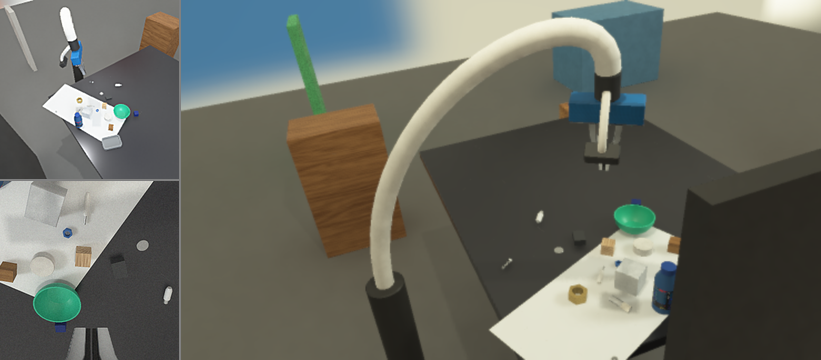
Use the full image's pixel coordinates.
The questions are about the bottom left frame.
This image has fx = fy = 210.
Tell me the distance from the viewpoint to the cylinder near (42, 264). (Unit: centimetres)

40.4 centimetres.

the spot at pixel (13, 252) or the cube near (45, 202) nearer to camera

The cube near (45, 202).

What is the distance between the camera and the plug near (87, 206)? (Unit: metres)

0.354 metres.

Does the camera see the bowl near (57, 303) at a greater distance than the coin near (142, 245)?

Yes.

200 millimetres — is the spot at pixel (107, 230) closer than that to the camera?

No.

